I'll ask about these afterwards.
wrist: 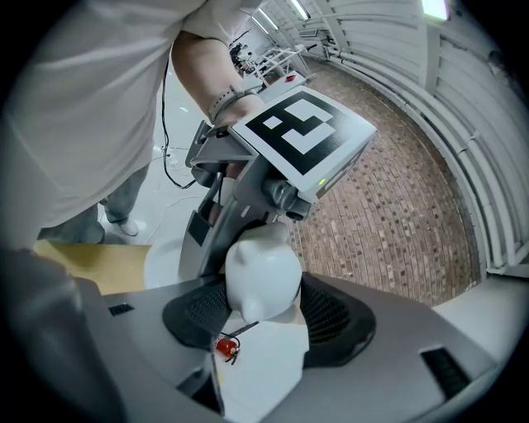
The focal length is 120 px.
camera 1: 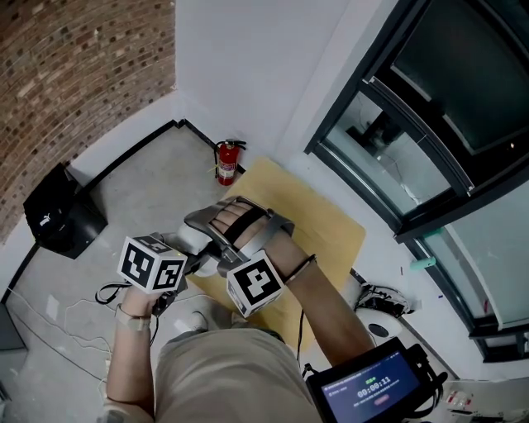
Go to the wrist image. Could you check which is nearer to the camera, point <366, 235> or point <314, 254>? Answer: Point <366, 235> is in front.
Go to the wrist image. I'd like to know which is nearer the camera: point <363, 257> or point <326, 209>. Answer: Point <363, 257> is closer.
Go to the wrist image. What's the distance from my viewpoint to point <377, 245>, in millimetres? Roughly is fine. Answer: 876 mm.
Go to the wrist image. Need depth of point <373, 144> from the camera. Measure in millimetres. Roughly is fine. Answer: Approximately 1035 mm.
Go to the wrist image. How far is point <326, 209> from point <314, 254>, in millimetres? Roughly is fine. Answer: Close to 493 mm.
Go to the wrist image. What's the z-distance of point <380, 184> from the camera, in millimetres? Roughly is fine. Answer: I'd estimate 954 mm.
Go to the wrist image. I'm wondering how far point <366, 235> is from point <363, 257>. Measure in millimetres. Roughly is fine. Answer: Best guess: 199 mm.
